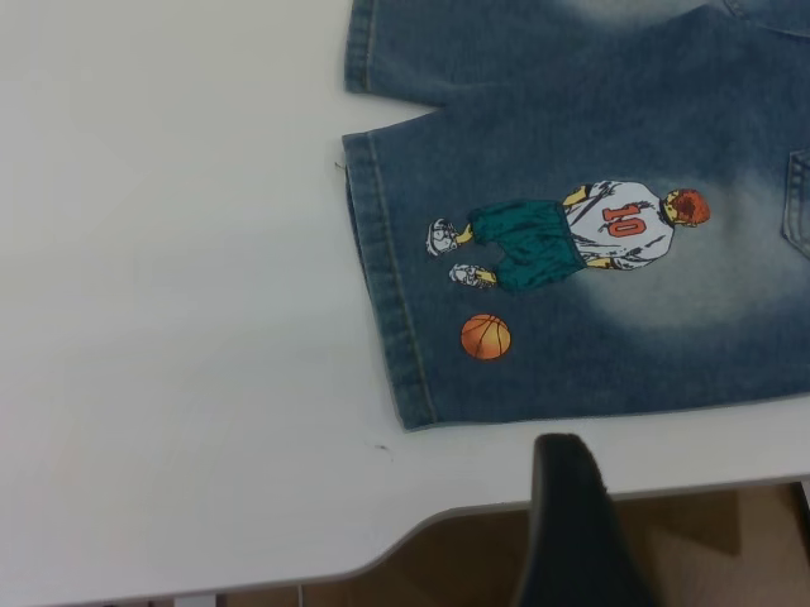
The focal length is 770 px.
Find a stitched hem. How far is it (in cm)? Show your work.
Pixel: (367, 202)
Opposite edges: (367, 285), (399, 277)
Size in the image = √((399 - 367)² + (285 - 277)²) = 33 px
Physical size ≈ 1.8 cm
Depth = focal length × physical size / size in the image = 770 × 1.8 / 33 = 42.0 cm
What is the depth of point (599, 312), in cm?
41.8
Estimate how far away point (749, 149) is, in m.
0.46
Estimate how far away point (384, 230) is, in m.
0.45
